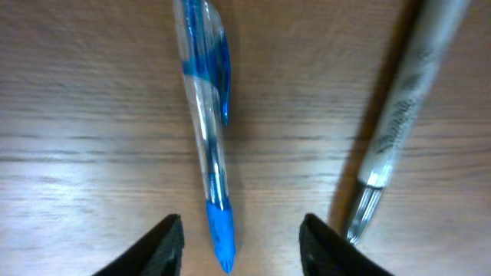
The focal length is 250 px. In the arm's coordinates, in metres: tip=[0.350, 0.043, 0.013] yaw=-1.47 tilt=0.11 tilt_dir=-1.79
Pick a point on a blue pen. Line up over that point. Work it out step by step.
Blue pen: at (202, 38)
Spot straight below the gripper: (239, 184)
Offset right in the picture: about -0.012 m
Offset up in the picture: about 0.066 m
Picture right, in the arm's axes = (cos(yaw), sin(yaw)) = (cos(-1.47), sin(-1.47)) = (0.101, -0.995)
Picture up, in the arm's axes = (-sin(yaw), cos(yaw)) = (0.995, 0.101)
Move = offset right * picture right + offset up * picture up = -0.012 * (0.101, -0.995) + 0.066 * (0.995, 0.101) = (0.064, 0.019) m
Target = tip + move = (0.350, 0.043) + (0.064, 0.019) = (0.414, 0.062) m
Length of the move = sqrt(0.064^2 + 0.019^2) = 0.067 m
Lined up already (within 0.02 m)? 0.067 >= 0.02, so no
